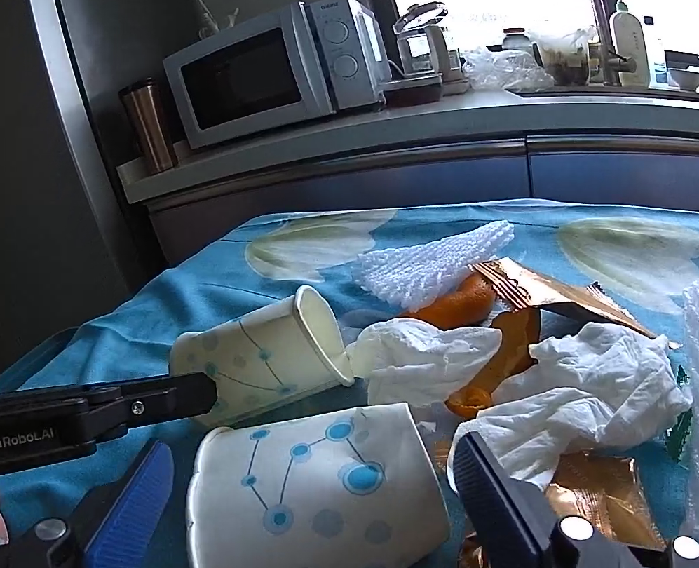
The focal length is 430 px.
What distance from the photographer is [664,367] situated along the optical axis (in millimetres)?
123

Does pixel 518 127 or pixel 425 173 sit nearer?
pixel 518 127

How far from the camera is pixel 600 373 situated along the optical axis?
0.442 feet

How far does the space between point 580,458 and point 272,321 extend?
13.3cm

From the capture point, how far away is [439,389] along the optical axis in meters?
0.16

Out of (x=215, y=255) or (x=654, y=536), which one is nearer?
(x=654, y=536)

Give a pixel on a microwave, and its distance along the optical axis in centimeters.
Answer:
(273, 64), 78.2 centimeters

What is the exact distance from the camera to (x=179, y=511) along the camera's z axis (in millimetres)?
162

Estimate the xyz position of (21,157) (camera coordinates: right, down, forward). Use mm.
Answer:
(-684, -296, 695)

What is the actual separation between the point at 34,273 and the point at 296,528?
106.3cm

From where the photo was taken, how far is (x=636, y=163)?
21.21 inches

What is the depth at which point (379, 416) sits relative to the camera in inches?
5.03

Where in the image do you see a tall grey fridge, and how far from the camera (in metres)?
(26, 43), 0.566 metres

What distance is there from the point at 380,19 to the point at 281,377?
3.974 ft

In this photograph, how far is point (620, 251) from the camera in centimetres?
28.4

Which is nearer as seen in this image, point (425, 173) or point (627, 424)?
point (627, 424)

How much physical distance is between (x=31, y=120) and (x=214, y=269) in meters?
0.63

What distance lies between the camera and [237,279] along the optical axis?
390mm

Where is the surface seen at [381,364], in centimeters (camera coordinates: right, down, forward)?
(1.4, 3.5, 18.5)
